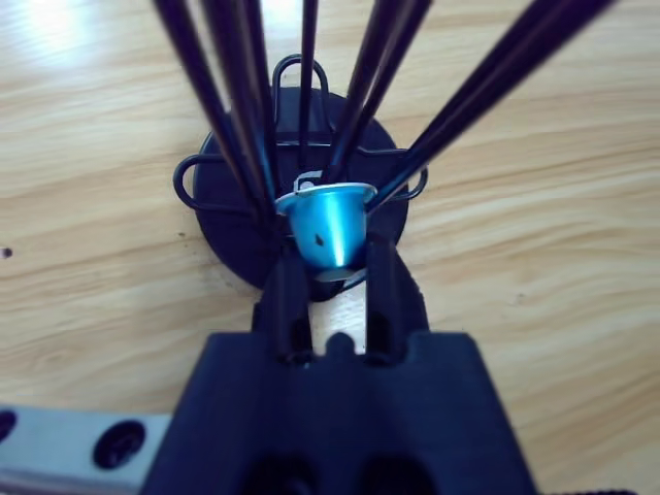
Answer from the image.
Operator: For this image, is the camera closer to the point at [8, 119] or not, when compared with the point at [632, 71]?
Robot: Yes.
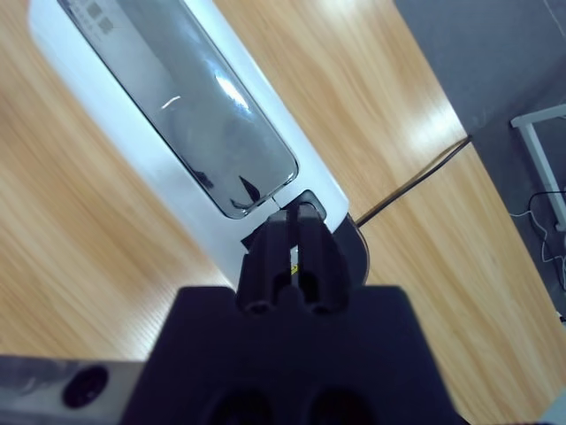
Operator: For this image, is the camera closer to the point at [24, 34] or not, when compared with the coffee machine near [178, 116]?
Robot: No.
